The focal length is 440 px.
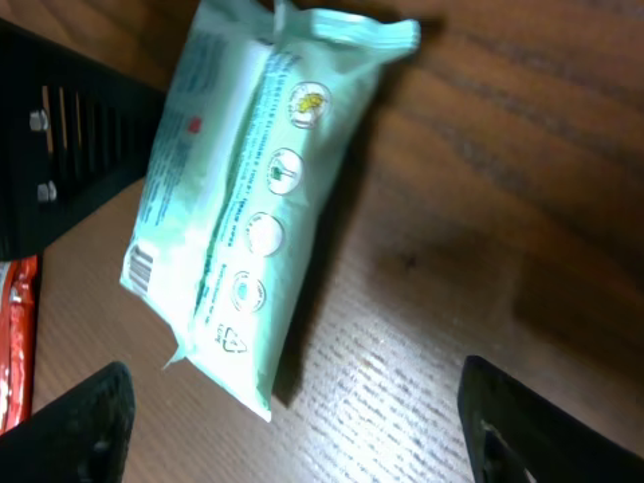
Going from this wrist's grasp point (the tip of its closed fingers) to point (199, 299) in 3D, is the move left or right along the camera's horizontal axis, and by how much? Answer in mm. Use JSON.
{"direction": "left", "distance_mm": 32}

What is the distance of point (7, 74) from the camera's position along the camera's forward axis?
9.9 cm

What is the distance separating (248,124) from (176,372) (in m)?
0.110

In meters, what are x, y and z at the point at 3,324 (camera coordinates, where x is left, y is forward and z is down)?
(0.180, 0.231, 0.047)

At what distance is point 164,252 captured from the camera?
141 mm

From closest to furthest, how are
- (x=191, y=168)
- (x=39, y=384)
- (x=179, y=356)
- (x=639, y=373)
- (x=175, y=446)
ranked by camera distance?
(x=639, y=373)
(x=191, y=168)
(x=179, y=356)
(x=175, y=446)
(x=39, y=384)

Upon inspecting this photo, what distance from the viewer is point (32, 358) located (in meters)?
0.234

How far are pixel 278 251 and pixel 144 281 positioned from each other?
5.6cm

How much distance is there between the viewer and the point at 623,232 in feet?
0.344

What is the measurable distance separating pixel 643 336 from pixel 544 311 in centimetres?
2.0

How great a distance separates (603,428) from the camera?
0.351 ft

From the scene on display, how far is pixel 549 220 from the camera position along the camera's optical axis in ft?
0.368

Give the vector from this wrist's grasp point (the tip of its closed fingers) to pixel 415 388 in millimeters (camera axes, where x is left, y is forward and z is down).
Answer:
(-34, 34, 8)

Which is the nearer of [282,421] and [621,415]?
[621,415]

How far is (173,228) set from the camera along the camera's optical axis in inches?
5.46

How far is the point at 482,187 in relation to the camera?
0.392 ft

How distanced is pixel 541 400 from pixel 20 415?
270 millimetres

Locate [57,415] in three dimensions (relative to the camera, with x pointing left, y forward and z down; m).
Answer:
(0.043, 0.067, 0.028)

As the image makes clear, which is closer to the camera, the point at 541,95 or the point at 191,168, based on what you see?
the point at 541,95

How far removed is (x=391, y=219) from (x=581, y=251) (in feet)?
0.159

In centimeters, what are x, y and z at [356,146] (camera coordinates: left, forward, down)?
(-1.0, 13.7, -3.0)

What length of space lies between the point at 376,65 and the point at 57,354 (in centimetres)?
21.6

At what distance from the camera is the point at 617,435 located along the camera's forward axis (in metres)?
0.105

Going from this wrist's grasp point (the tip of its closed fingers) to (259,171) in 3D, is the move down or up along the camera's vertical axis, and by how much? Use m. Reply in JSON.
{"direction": "up", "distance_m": 0.055}

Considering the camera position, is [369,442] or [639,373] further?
[369,442]

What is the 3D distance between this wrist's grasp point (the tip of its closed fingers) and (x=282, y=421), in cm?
6.3

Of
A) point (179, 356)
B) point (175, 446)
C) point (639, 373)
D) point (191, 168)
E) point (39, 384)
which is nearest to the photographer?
point (639, 373)
